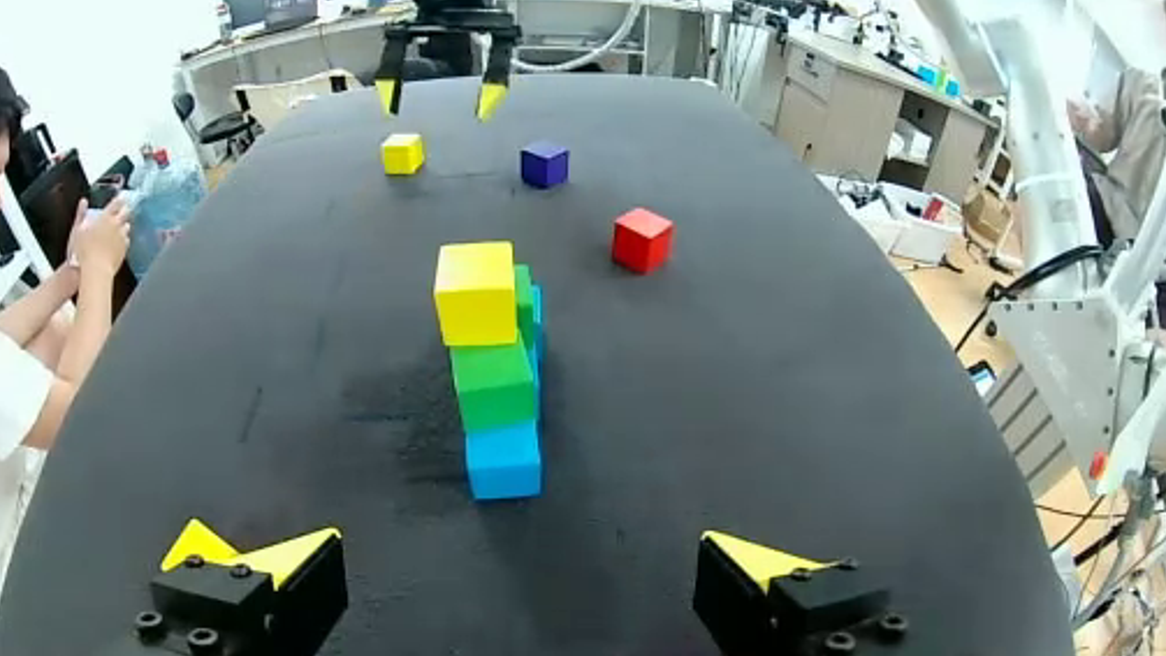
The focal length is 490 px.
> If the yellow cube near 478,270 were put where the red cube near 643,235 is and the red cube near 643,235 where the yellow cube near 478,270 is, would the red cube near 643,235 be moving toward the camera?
Yes.
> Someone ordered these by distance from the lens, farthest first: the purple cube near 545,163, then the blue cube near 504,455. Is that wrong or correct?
Correct.
